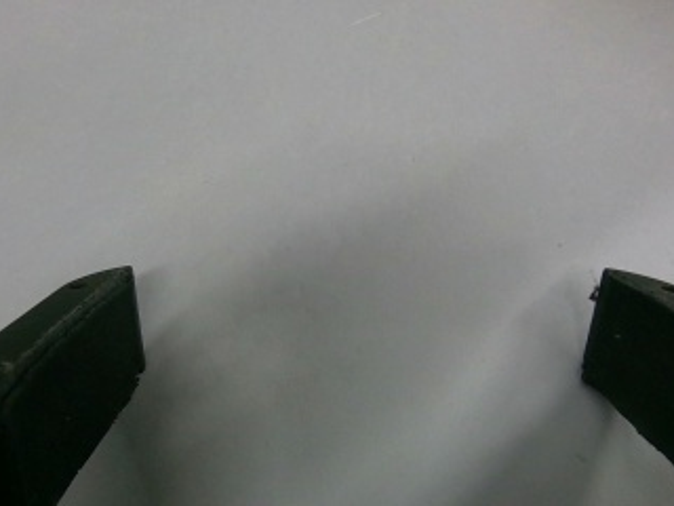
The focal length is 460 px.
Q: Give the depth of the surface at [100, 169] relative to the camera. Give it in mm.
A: roughly 135 mm
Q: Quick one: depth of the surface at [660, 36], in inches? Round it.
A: roughly 6 in
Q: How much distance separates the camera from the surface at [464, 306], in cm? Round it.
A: roughly 12 cm
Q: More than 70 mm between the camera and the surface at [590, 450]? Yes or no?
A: yes
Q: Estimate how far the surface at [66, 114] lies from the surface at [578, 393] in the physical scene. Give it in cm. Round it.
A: roughly 16 cm
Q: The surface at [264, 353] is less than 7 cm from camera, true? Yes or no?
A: no
